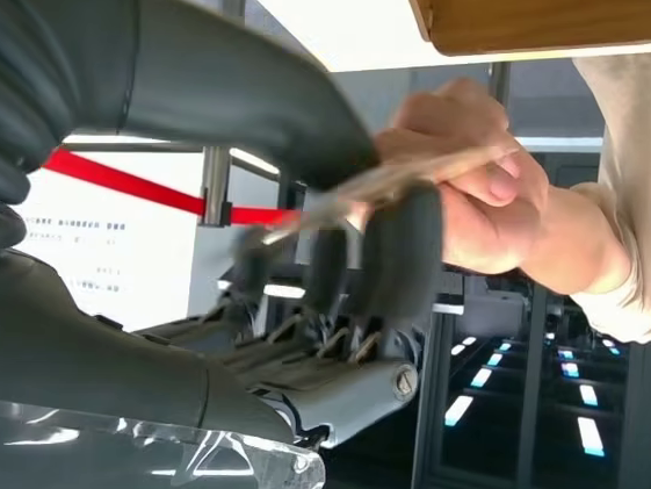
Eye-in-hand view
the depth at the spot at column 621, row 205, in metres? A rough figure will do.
0.71 metres
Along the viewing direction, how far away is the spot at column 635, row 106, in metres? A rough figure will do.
0.72 metres
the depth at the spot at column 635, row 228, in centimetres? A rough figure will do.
69 centimetres
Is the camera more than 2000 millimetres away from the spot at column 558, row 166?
yes
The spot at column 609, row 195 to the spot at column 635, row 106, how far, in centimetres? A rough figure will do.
14 centimetres
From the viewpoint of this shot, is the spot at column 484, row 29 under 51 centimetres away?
yes
